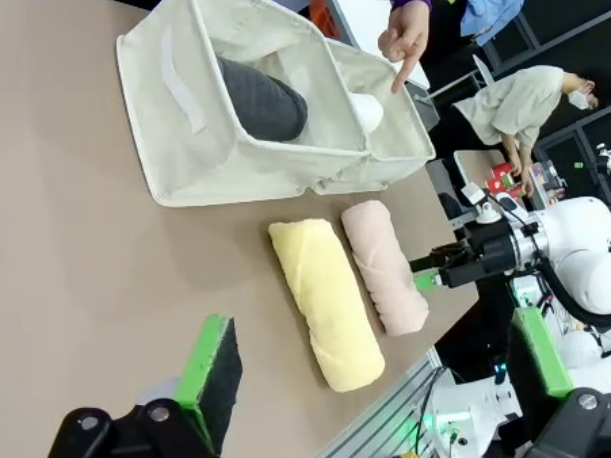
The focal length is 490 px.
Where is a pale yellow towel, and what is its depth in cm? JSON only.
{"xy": [328, 305], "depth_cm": 57.0}
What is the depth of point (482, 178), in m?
2.228
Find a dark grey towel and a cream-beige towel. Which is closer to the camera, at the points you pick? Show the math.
Dark grey towel: pixel (260, 99), depth ≈ 58.9 cm
Cream-beige towel: pixel (385, 260), depth ≈ 74.2 cm
Comparison: 58.9 < 74.2
Closer: dark grey towel
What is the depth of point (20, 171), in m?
0.351
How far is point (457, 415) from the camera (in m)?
1.003
